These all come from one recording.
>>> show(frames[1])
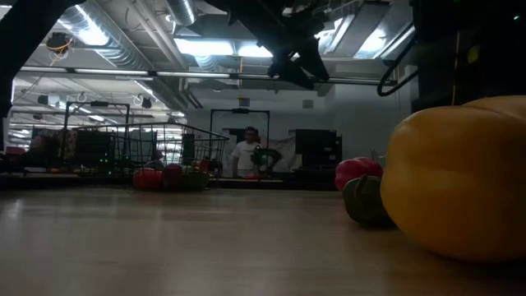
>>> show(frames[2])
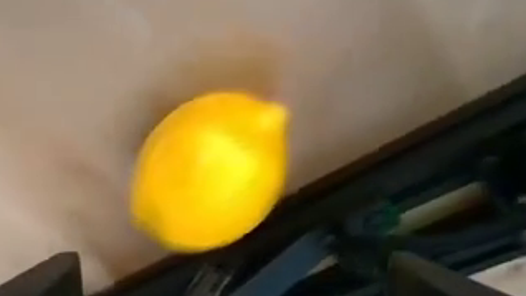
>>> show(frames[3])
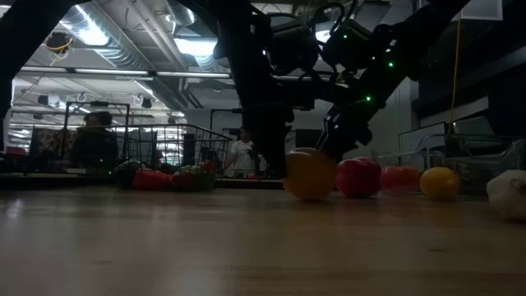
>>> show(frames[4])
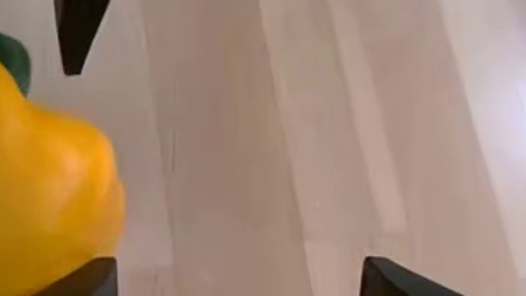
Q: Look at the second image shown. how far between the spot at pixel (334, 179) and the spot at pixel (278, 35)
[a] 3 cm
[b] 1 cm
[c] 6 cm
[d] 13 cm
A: c
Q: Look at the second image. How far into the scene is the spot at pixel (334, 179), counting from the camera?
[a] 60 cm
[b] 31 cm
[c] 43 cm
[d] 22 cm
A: d
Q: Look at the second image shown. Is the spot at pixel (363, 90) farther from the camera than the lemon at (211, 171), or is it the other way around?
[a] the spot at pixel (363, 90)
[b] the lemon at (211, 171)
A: a
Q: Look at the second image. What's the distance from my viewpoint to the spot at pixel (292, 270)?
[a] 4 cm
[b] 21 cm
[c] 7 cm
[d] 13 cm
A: b
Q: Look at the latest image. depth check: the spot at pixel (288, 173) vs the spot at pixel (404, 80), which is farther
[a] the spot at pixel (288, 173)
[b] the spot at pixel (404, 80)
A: b
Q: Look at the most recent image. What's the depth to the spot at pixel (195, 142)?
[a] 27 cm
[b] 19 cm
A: b
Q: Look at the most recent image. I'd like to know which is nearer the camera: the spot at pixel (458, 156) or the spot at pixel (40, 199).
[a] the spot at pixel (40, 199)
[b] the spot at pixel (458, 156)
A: a
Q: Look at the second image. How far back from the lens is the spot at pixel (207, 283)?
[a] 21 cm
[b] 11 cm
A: a
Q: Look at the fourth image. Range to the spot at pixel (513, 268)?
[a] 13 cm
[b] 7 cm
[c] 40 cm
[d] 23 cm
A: d
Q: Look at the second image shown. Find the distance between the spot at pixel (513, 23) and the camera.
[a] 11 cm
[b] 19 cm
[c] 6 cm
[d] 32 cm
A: b
